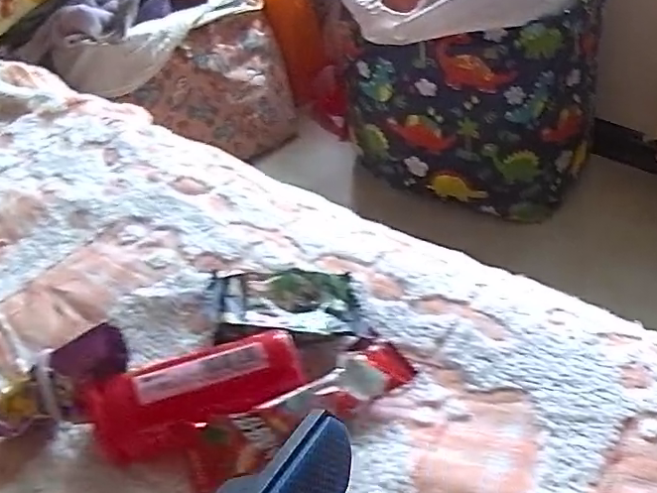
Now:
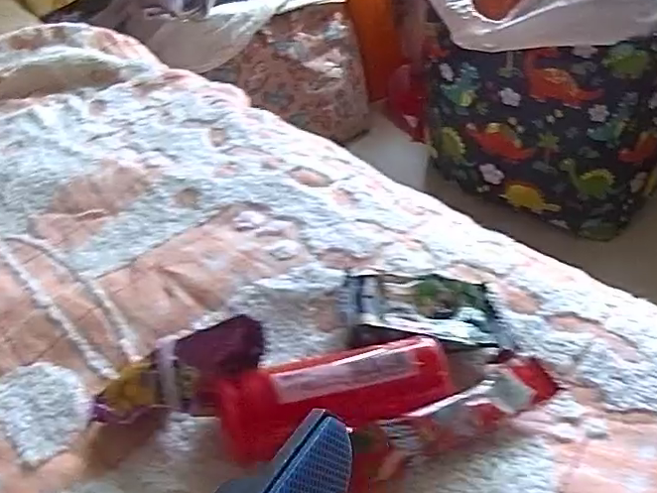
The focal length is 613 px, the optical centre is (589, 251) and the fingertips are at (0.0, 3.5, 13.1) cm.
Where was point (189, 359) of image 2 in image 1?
[62, 369]
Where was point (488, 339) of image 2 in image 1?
[345, 328]
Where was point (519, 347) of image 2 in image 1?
[378, 333]
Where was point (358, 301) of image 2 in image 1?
[222, 301]
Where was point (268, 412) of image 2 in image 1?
[132, 413]
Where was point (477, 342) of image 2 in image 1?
[334, 332]
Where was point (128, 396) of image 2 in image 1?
[16, 409]
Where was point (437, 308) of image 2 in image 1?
[298, 302]
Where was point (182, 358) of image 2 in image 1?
[56, 369]
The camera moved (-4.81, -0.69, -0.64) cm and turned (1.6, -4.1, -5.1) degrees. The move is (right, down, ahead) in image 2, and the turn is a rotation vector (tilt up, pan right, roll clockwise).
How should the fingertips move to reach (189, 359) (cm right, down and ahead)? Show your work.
Match in image 1: (62, 369)
Lens distortion: too large to triangulate
Depth ~ 18.7 cm
Right of the camera ~ -14.7 cm
Down from the camera ~ 4.0 cm
From the fingertips = (right, down, depth) - fingertips = (-14.7, 4.0, 18.7) - (0.0, 3.5, 13.1) = (-14.7, 0.5, 5.6) cm
Would the fingertips close on that exact spot? no
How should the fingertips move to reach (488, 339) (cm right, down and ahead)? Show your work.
Match in image 1: (345, 328)
Lens distortion: too large to triangulate
Depth ~ 26.7 cm
Right of the camera = (x - centre x) * depth / focal length = (488 - 589) * 26.7 / 613 = -4.4 cm
Down from the camera = (y - centre y) * depth / focal length = (339 - 251) * 26.7 / 613 = 3.8 cm
From the fingertips = (right, down, depth) - fingertips = (-4.4, 3.8, 26.7) - (0.0, 3.5, 13.1) = (-4.4, 0.3, 13.6) cm
Would the fingertips close on that exact spot? no
